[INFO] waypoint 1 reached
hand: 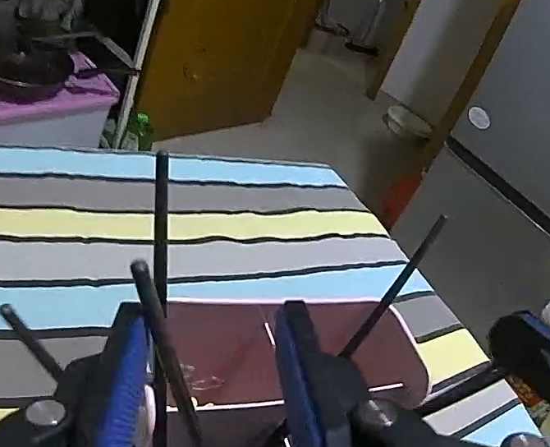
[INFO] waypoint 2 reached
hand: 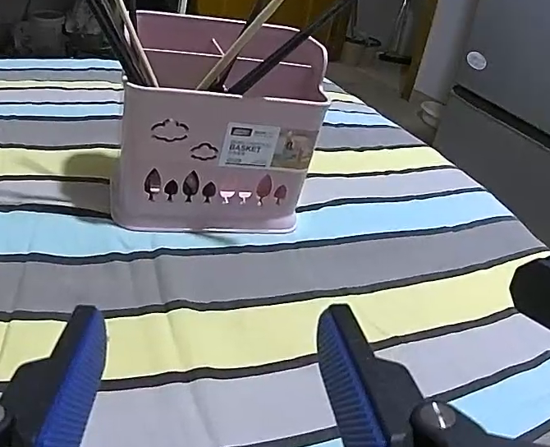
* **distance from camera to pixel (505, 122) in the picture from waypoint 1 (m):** 1.130
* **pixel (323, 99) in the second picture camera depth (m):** 0.363
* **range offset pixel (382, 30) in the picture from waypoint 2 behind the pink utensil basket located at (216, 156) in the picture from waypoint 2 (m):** 3.580
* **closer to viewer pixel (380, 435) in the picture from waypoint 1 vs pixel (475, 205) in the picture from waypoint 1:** pixel (380, 435) in the picture from waypoint 1
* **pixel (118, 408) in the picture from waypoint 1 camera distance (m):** 0.086
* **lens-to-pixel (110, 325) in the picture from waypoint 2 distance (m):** 0.278
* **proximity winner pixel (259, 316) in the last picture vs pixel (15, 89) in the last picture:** pixel (259, 316) in the last picture
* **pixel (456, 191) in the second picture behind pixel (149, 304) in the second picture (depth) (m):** 0.210
